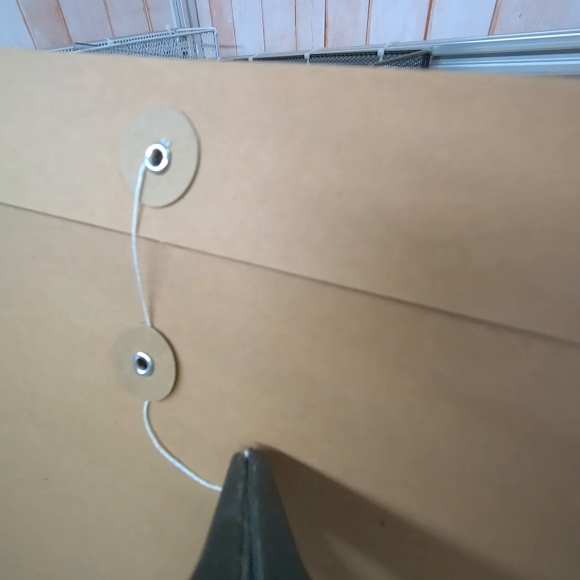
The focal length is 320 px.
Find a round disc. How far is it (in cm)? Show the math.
Location: (149, 379)
Opposite edges: (145, 325), (145, 400)
Span in the image = 400 - 325 = 75 px
Actual span: about 2.4 cm
Distance from the camera = focal length * actual span / span in the image = 320 * 2.4 / 75 = 10.2 cm
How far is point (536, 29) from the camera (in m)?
0.32
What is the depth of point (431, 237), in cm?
6.4
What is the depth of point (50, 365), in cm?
11.8
